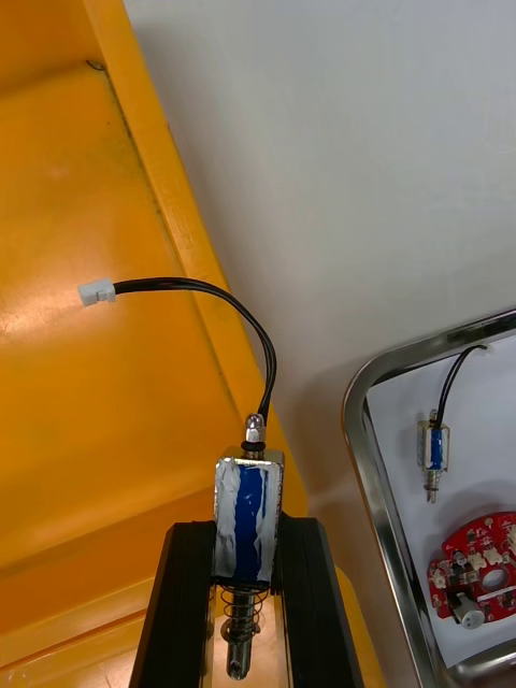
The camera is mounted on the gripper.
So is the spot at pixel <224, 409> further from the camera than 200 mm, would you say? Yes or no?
yes

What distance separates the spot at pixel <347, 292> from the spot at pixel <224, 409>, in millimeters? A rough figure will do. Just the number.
108

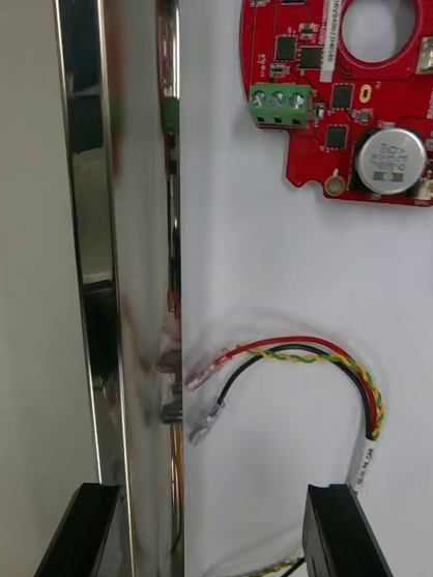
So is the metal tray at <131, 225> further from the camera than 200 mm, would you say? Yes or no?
no

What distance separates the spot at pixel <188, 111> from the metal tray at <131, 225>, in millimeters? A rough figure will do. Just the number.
41

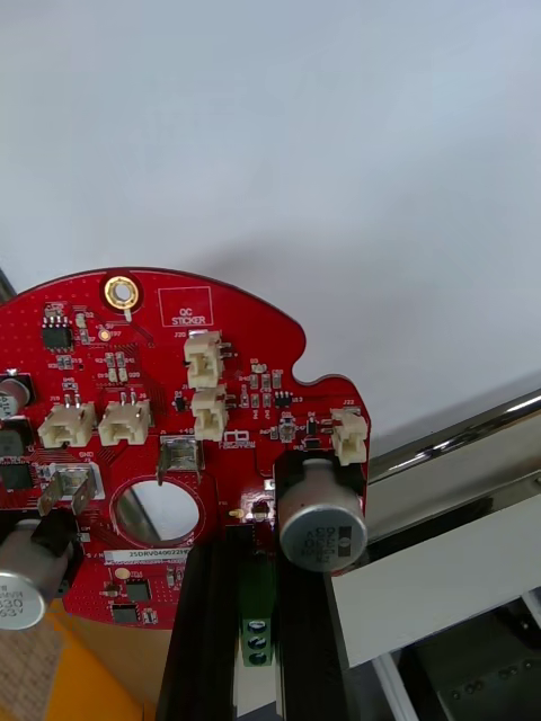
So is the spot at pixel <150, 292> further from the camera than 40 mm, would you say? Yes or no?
yes

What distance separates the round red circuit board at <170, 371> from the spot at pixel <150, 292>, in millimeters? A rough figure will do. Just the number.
17

